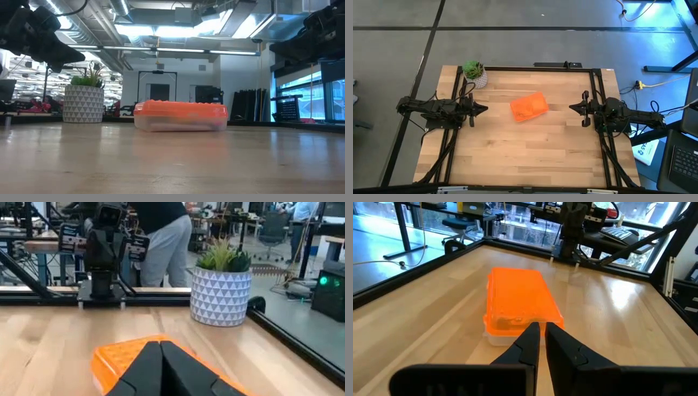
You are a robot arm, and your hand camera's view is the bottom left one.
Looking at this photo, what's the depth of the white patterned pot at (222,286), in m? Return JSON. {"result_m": 0.63}
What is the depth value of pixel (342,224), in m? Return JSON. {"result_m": 3.19}
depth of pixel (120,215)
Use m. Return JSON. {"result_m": 0.58}
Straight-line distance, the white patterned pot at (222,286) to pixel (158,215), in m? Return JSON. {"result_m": 1.45}
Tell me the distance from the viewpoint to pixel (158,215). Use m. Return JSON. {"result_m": 1.96}
